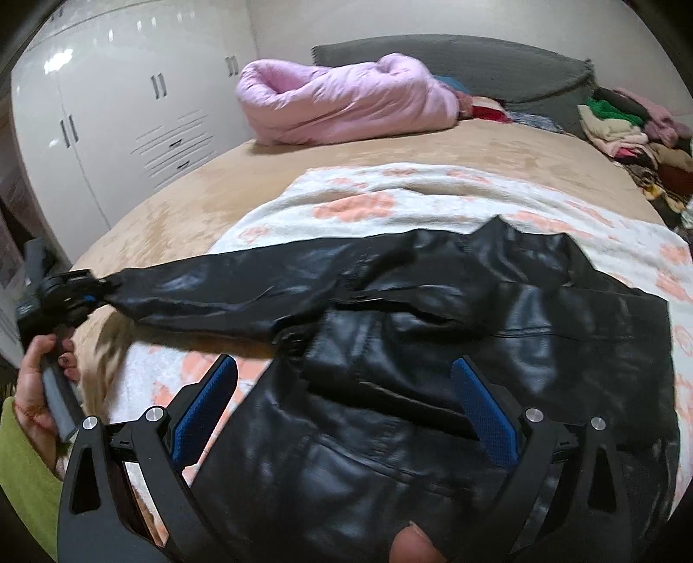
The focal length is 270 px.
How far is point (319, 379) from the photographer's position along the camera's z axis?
20.5 centimetres

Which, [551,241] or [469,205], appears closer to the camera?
[551,241]

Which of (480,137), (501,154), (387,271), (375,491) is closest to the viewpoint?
(375,491)

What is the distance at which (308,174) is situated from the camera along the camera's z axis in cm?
59.1

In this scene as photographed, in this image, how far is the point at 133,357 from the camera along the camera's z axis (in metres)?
0.25

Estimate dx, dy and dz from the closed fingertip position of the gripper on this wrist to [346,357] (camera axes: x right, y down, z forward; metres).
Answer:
(0.000, 0.020, 0.073)

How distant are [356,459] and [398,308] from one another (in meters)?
0.13

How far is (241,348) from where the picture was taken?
10.07 inches

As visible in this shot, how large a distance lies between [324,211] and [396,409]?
1.128 feet

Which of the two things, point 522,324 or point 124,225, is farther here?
point 124,225

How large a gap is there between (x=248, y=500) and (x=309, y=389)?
0.357 feet

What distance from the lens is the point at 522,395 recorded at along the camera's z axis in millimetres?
170

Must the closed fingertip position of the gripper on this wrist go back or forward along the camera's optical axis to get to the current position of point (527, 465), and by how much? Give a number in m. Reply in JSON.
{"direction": "back", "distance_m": 0.086}

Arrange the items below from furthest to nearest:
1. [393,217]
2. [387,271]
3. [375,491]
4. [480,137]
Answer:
[480,137] > [393,217] > [387,271] > [375,491]

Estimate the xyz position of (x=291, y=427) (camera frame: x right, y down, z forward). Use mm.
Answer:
(-41, 108, 179)

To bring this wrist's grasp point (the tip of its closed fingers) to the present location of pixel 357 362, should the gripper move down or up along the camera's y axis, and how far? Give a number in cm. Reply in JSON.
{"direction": "down", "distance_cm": 2.3}

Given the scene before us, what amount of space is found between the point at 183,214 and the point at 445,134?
0.94 metres

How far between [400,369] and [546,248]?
0.956 ft

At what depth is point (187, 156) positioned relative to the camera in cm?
168.0

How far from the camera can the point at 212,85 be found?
1573 millimetres

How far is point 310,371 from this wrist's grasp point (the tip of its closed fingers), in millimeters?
88

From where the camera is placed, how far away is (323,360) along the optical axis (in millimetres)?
205

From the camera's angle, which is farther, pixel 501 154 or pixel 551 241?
pixel 501 154

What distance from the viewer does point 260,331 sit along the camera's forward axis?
0.24 m

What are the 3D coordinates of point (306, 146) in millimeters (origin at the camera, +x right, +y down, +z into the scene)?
(-147, -521, 894)

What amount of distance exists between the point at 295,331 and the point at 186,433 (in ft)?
0.58

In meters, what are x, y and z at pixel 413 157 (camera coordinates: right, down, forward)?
(0.182, -0.342, 0.638)
